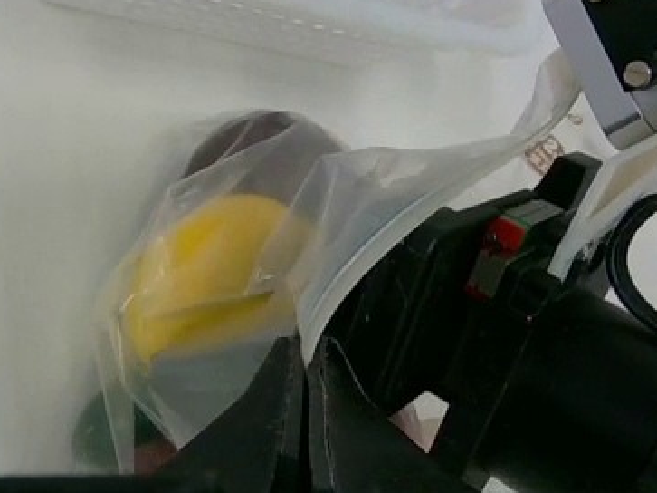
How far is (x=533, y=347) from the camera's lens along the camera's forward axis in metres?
0.170

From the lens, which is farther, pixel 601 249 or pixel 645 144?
pixel 601 249

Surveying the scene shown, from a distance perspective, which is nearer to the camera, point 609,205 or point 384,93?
point 609,205

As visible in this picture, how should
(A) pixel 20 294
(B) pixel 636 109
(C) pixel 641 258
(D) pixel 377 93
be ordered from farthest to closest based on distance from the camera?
1. (C) pixel 641 258
2. (D) pixel 377 93
3. (A) pixel 20 294
4. (B) pixel 636 109

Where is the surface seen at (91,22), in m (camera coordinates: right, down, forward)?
(-0.113, -0.106, 0.333)

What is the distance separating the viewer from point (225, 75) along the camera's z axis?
1.199 feet

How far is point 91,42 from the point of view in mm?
331

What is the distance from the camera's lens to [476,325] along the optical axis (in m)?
0.163

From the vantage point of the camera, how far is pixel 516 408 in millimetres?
168

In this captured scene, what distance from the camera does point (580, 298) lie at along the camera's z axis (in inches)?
6.99

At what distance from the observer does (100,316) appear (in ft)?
0.991

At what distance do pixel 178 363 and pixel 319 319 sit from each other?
81 mm

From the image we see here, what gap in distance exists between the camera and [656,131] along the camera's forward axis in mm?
151

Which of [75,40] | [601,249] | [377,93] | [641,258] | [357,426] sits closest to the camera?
[357,426]

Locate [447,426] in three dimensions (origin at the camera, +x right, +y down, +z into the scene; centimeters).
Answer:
(2.9, 4.3, 17.0)

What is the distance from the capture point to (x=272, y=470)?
7.9cm

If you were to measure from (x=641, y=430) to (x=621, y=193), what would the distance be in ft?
0.172

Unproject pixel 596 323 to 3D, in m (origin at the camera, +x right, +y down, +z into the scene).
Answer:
(0.065, 0.019, 0.173)

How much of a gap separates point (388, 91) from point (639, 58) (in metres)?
0.278

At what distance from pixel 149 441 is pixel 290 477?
228mm

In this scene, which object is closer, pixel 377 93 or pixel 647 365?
pixel 647 365

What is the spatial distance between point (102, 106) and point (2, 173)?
0.186ft
